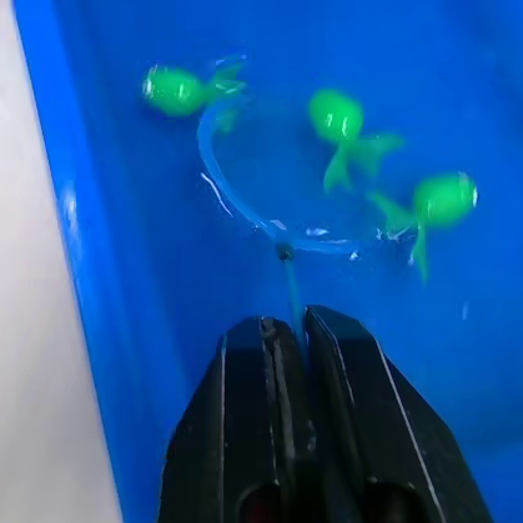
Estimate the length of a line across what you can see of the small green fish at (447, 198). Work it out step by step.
True size ≈ 3.0 cm
Edge pixels: (404, 232), (472, 179)
Size in pixels = √((472 - 404)² + (232 - 179)²) = 86 px
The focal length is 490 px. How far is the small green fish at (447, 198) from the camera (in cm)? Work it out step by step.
Distance from the camera = focal length × true size / size in pixels = 490 × 3.0 / 86 = 17.1 cm
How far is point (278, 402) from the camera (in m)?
0.067
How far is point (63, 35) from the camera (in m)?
0.115
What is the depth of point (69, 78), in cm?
11.2
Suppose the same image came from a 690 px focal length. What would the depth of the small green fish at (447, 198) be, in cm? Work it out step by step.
Distance from the camera = focal length × true size / size in pixels = 690 × 3.0 / 86 = 24.1 cm
